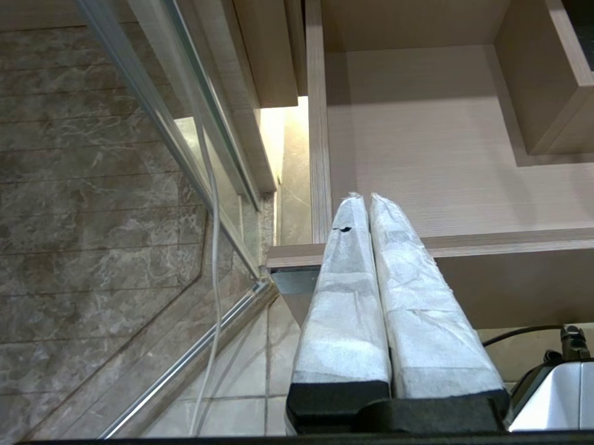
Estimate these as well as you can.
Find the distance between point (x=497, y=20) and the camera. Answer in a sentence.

That's 48.8 cm.

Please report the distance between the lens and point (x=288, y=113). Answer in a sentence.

The camera is 78.4 cm from point (x=288, y=113).

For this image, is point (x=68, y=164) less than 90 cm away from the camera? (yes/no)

yes

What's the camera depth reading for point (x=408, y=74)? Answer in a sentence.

Its depth is about 52.5 cm.

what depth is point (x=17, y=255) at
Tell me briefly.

65.9 cm from the camera.

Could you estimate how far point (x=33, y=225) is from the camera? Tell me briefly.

68.2 cm or so.

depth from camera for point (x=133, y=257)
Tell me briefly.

64.6 cm.

